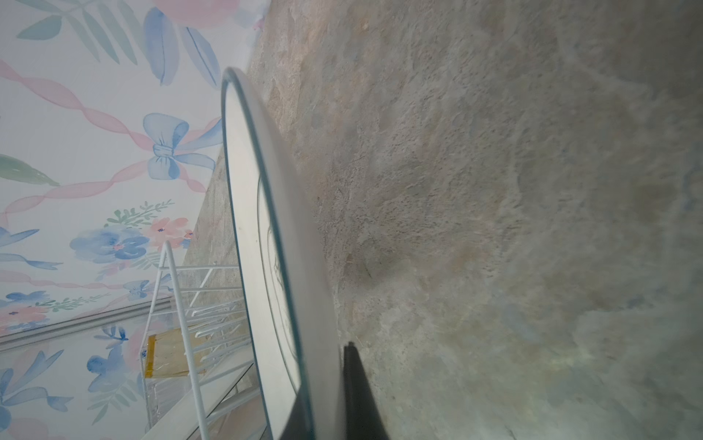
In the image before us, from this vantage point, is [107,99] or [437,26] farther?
[107,99]

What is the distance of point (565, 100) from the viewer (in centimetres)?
11.3

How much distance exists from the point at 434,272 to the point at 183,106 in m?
0.42

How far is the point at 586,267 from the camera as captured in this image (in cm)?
11.1

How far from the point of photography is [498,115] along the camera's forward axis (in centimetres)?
13.1

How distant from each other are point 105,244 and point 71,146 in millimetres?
274

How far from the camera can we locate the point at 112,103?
0.34 metres

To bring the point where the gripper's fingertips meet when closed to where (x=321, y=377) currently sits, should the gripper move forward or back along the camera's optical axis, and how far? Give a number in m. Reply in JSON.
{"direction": "back", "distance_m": 0.031}

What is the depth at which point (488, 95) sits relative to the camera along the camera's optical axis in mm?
134

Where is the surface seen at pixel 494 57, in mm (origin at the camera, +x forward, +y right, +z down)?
(131, 87, -81)

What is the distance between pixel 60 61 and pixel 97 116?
73mm

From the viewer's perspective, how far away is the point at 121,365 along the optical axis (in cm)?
76.6

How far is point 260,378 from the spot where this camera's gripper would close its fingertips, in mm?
116

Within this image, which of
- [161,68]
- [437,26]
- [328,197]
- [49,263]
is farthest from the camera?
[49,263]

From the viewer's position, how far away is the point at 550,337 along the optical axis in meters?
0.12

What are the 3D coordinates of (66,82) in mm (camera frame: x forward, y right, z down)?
(302, -327, -159)

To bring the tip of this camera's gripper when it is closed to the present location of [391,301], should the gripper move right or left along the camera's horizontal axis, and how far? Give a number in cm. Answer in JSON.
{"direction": "right", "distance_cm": 4.5}

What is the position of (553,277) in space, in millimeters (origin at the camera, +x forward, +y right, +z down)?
(119, 107, 26)

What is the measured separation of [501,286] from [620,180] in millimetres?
65

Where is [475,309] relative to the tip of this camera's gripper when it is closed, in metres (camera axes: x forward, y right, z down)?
(0.051, 0.086, -0.001)

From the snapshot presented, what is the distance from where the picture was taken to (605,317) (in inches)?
4.22

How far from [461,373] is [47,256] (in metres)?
0.76

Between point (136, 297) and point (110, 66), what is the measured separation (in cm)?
74.1

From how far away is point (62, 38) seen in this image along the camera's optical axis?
271 mm

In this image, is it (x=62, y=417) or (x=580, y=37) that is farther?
(x=62, y=417)

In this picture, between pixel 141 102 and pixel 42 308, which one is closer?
pixel 141 102

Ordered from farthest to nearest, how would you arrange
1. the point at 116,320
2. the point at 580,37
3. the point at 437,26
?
1. the point at 116,320
2. the point at 437,26
3. the point at 580,37
